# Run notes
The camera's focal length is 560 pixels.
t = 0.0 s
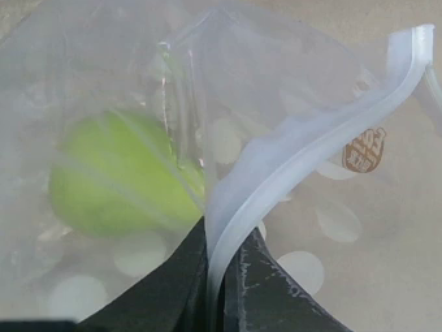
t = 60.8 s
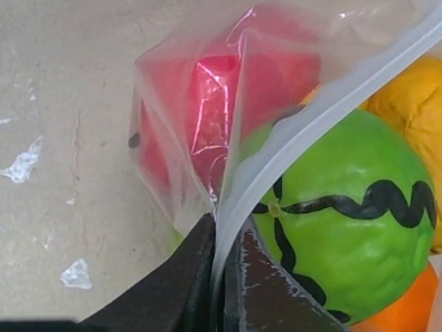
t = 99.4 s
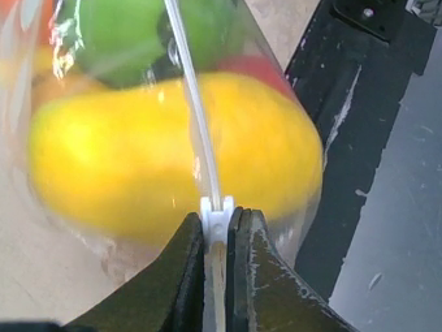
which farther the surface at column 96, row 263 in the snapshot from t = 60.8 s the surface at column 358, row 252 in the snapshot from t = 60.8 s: The surface at column 96, row 263 in the snapshot from t = 60.8 s
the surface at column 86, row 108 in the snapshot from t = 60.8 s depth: 33 cm
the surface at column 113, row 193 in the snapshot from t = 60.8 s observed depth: 33 cm
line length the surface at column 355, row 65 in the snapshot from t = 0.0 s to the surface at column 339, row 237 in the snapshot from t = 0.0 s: 11 cm
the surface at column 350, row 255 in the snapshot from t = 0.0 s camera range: 34 cm
